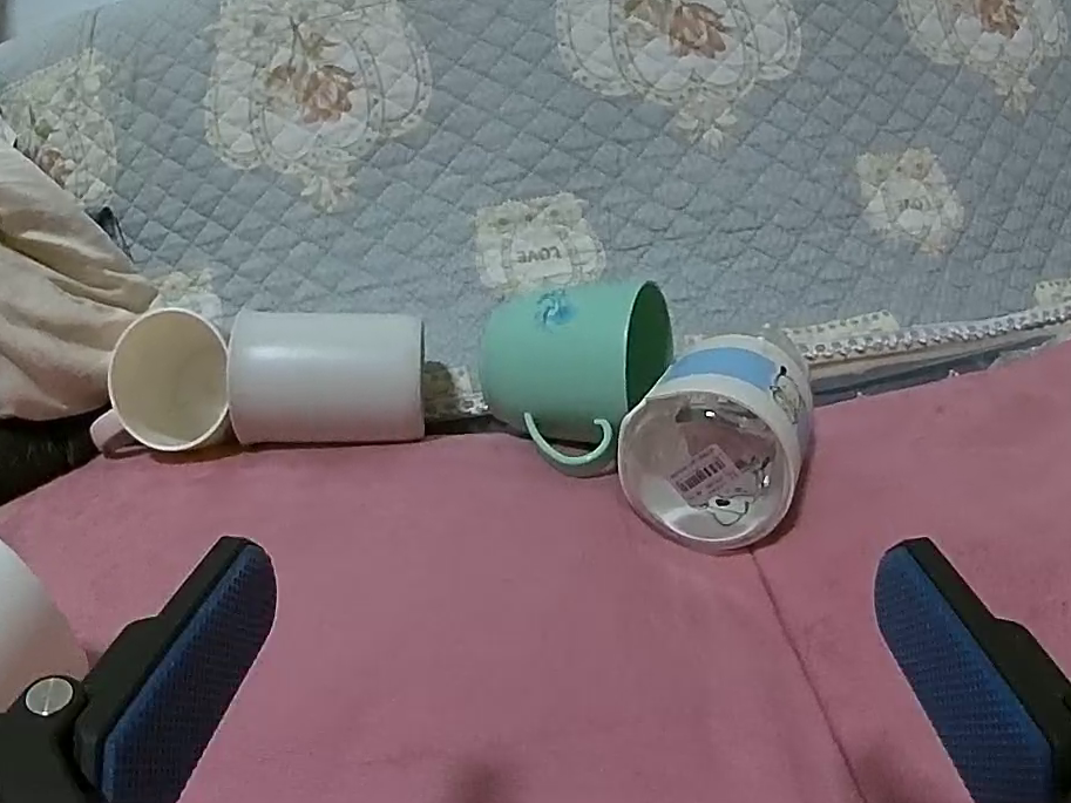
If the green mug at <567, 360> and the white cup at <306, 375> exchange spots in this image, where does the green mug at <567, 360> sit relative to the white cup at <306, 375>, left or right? Left
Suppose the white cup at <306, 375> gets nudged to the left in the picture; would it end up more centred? No
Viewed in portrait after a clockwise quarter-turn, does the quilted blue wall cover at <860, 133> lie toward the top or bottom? Bottom
